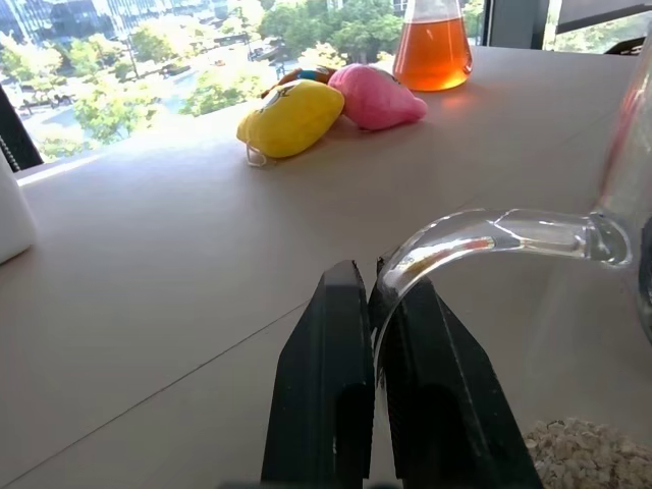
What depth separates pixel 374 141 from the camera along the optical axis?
1.293ft

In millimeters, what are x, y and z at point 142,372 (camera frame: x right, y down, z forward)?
(-89, 61, 192)

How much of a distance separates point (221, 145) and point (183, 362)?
0.300 m

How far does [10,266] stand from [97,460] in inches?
8.24

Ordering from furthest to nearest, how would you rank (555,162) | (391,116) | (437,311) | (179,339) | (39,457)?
(391,116), (555,162), (179,339), (39,457), (437,311)

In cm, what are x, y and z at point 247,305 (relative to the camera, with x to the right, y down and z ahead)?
(-4.4, 3.3, 22.2)

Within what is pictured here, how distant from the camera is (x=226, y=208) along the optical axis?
0.321 m

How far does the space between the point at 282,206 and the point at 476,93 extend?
314 mm

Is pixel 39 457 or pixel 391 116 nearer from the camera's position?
pixel 39 457

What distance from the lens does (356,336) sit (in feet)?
0.221

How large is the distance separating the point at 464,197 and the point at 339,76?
0.192 meters

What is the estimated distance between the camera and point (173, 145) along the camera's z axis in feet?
1.511

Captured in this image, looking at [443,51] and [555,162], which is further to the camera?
[443,51]

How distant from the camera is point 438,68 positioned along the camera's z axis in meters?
0.474

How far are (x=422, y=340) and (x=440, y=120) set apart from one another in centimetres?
39.4

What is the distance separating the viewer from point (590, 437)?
5.22 inches

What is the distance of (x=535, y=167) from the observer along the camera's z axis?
1.015ft

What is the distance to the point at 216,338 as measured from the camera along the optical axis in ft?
0.671

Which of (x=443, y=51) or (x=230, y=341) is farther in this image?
(x=443, y=51)

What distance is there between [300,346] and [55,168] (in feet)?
1.618

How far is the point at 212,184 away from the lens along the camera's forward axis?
36.1 centimetres

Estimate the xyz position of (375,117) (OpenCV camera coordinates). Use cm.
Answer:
(4.8, -12.6, 39.5)

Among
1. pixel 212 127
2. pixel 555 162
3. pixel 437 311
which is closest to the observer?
pixel 437 311
